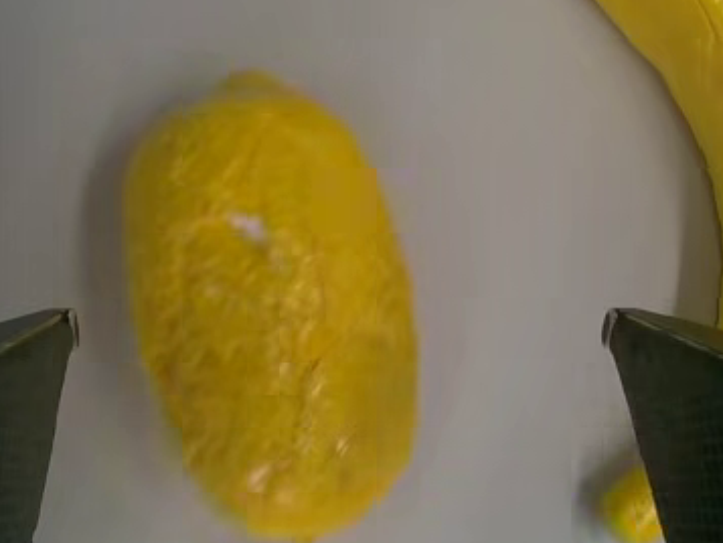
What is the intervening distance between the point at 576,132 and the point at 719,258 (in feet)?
0.158

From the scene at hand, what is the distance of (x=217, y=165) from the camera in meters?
0.116

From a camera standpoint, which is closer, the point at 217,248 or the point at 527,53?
the point at 217,248

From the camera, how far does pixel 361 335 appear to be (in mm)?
122

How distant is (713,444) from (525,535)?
91 mm

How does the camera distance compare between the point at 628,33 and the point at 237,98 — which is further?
the point at 628,33

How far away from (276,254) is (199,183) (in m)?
0.015

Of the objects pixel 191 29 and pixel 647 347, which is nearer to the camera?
pixel 647 347

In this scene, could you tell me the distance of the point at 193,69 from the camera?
0.150 meters

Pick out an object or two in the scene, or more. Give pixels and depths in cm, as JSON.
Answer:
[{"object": "lemon", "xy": [270, 327], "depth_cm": 11.5}]

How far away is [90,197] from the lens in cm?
13.7

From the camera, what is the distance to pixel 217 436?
114 millimetres

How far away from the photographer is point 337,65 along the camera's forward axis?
0.550ft

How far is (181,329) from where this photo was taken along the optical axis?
0.115m

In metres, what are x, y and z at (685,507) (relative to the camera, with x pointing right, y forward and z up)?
(0.034, 0.086, -0.025)

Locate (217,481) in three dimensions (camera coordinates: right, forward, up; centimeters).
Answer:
(-2.1, 11.5, -3.1)

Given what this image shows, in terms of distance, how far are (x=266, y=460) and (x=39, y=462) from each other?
0.118ft

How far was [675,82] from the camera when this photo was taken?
0.629 ft
